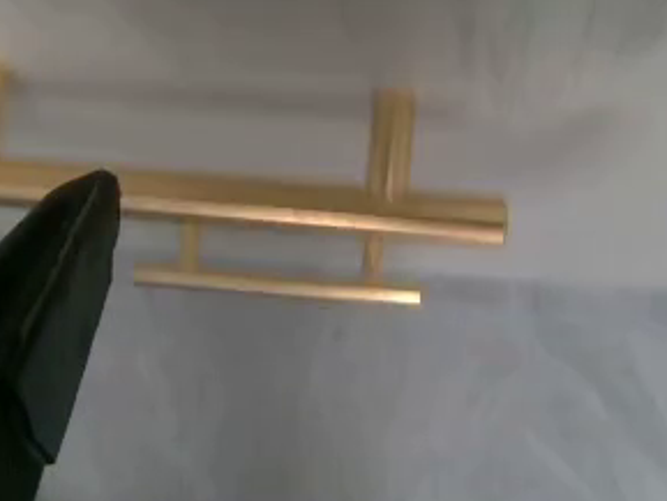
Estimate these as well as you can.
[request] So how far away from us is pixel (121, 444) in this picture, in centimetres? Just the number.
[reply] 53.8
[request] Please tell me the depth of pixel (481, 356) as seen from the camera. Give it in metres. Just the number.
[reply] 0.529
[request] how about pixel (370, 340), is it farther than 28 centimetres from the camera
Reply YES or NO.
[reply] YES
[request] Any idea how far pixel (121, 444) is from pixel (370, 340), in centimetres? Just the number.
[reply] 18.8
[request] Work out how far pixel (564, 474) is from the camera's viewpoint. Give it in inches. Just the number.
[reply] 20.4
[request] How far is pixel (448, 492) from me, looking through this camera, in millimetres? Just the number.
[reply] 520
